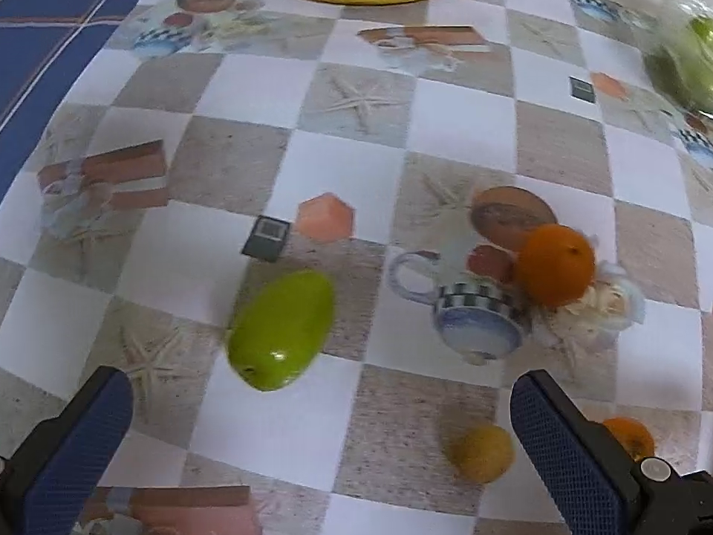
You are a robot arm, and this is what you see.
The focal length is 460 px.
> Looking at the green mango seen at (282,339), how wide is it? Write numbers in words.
four centimetres
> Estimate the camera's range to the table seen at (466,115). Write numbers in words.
twenty-six centimetres
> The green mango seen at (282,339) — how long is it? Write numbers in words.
six centimetres
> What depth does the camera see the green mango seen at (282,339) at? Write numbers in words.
eighteen centimetres
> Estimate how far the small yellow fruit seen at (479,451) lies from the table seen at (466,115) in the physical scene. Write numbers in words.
nineteen centimetres
